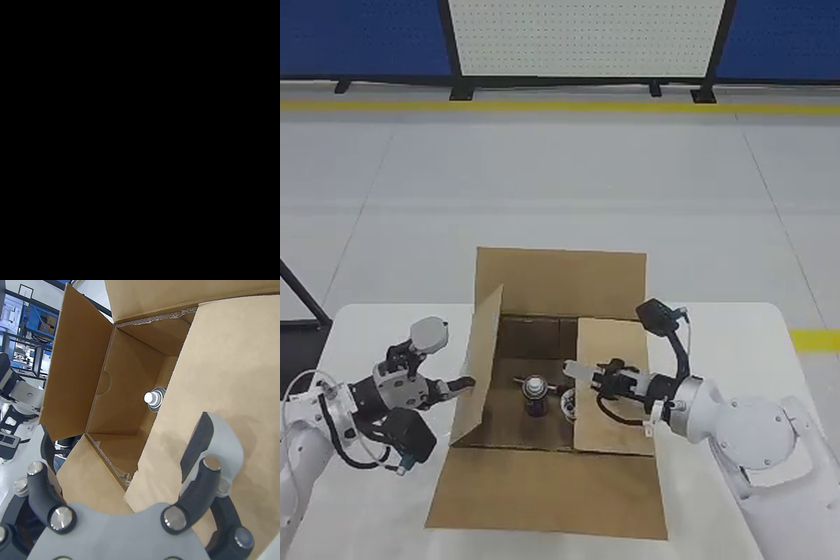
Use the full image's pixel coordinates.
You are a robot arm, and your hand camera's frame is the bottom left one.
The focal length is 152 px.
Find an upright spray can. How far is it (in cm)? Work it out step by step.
Location: (151, 398)
Edges: (149, 408), (157, 387)
Apparent size = sqrt((157 - 149)^2 + (408 - 387)^2) = 22 px
Real size ≈ 3.6 cm
Depth = focal length * real size / apparent size = 152 * 3.6 / 22 = 24.9 cm
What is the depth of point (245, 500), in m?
0.109
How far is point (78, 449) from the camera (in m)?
0.315
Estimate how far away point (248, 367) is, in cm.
11.0
